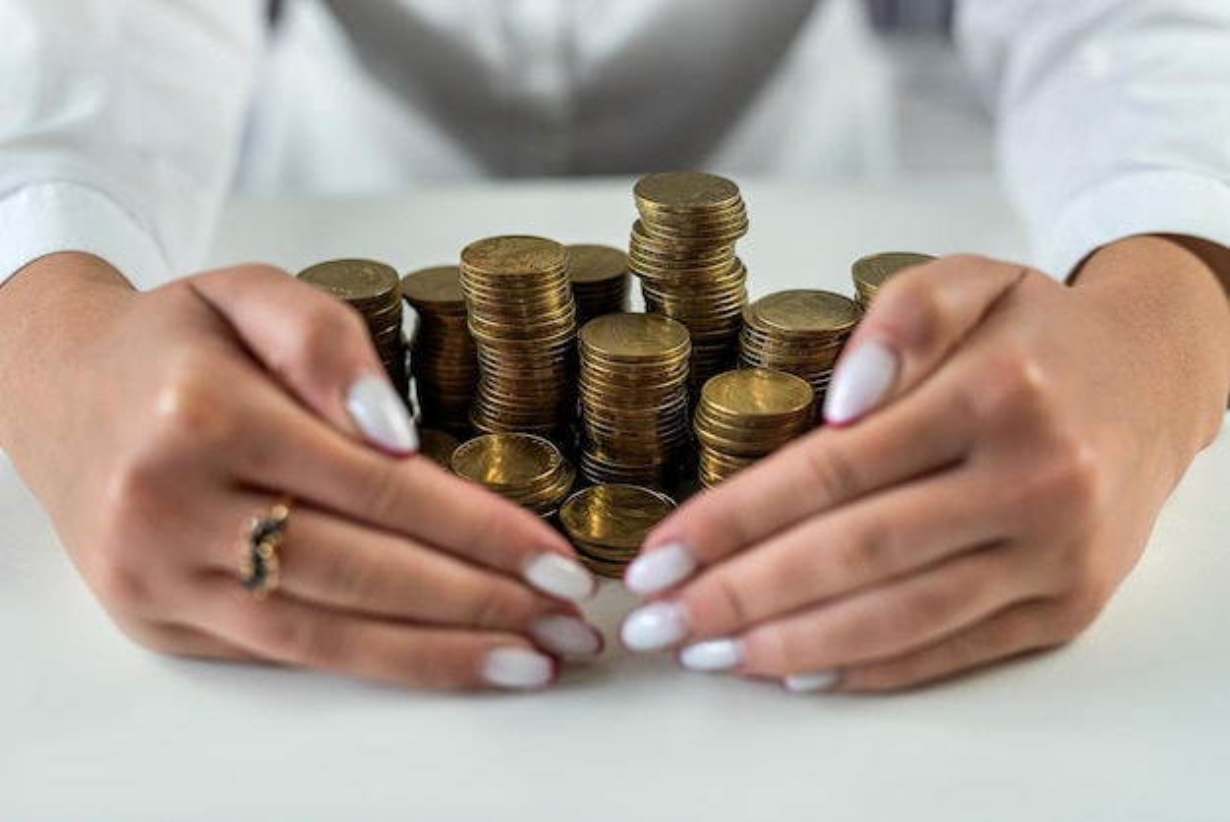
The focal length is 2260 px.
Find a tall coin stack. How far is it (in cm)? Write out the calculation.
Position in the image: (692, 260)
Endpoints: (676, 172), (712, 374)
Span in pixels = √((712 - 676)² + (374 - 172)²) = 205 px
Actual span ≈ 4.7 cm
Depth = focal length × actual span / span in pixels = 2260 × 4.7 / 205 = 51.8 cm
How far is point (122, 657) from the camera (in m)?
0.47
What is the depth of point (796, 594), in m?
0.43
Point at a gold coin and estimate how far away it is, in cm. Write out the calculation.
Position in the image: (614, 514)
Endpoints: (560, 520), (672, 510)
Span in pixels = √((672 - 560)² + (520 - 510)²) = 112 px
Actual span ≈ 2.4 cm
Depth = focal length × actual span / span in pixels = 2260 × 2.4 / 112 = 48.4 cm
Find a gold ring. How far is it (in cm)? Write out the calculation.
Position in the image: (264, 549)
Endpoints: (252, 594), (281, 498)
Span in pixels = √((281 - 252)² + (594 - 498)²) = 100 px
Actual span ≈ 1.9 cm
Depth = focal length × actual span / span in pixels = 2260 × 1.9 / 100 = 42.9 cm
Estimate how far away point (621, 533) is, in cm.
48.3
